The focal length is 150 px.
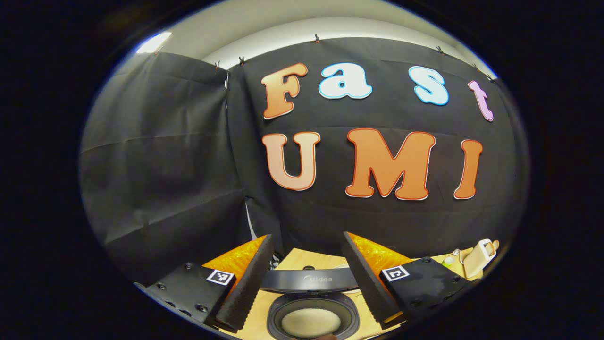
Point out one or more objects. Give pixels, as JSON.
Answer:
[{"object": "toaster", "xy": [476, 253]}, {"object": "cooker", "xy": [312, 318]}]

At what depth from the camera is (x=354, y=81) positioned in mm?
528

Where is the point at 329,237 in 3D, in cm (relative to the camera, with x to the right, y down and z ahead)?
(14.0, 37.3, 70.5)

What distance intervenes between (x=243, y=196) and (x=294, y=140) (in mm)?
569

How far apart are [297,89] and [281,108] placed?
0.15m

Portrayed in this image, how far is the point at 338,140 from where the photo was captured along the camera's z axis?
23.83 inches

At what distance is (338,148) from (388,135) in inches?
8.68

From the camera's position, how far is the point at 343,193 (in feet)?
2.08

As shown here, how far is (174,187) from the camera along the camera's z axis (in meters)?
0.51

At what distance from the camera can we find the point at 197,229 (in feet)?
1.94

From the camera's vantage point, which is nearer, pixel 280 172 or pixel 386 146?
pixel 386 146

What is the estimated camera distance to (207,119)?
2.305 ft

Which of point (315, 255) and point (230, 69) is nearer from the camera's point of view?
point (315, 255)

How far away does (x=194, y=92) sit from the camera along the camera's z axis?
22.87 inches

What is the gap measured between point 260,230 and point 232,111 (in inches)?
38.34

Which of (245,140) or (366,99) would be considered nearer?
(366,99)

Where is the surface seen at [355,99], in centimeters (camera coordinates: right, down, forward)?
(22.5, -35.9, 54.4)

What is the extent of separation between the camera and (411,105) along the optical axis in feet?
1.44
